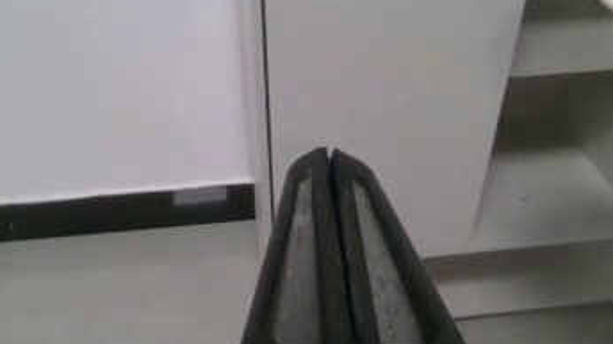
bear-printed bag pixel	Not found.
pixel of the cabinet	[408, 45]
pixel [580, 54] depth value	54.2 centimeters.
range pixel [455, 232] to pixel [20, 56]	50.3 centimeters.
